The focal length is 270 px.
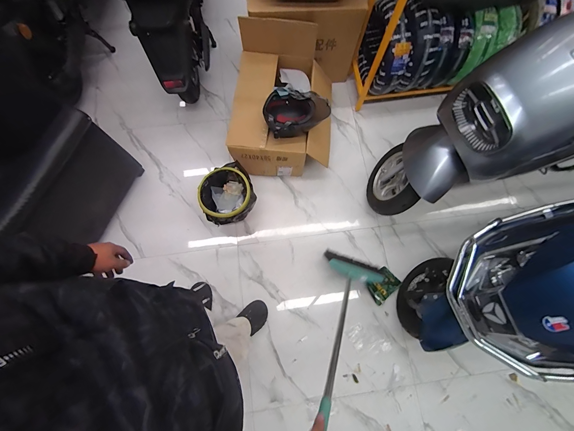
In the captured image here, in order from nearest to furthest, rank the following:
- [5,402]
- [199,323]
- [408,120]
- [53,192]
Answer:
1. [5,402]
2. [199,323]
3. [53,192]
4. [408,120]

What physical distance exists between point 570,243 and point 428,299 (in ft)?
1.617

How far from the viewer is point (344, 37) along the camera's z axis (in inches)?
54.31

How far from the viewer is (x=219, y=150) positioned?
158.0 cm

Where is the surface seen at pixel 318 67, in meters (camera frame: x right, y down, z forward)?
(0.173, -0.803, 1.457)

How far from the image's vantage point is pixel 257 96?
1355mm

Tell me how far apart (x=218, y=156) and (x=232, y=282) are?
0.726m

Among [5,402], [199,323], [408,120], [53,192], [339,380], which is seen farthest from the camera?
[408,120]

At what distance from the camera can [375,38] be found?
4.678ft

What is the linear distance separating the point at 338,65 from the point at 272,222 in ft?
3.195

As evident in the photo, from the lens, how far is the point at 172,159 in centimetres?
155.6

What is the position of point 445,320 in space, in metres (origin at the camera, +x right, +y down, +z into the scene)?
(0.598, 0.398, 1.013)

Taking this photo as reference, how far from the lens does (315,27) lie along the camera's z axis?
130.8 centimetres

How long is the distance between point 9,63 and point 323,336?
77.72 inches

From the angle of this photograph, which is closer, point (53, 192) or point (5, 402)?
point (5, 402)

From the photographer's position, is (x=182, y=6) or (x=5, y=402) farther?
(x=182, y=6)

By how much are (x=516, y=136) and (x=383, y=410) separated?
1252mm

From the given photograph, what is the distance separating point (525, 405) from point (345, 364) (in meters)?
0.791

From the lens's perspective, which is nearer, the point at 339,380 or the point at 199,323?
the point at 199,323

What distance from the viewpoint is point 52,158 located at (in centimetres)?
100.3

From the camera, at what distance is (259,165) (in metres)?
1.418

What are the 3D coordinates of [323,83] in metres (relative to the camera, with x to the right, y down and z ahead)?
(0.206, -0.743, 1.511)

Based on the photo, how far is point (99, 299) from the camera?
0.294 meters
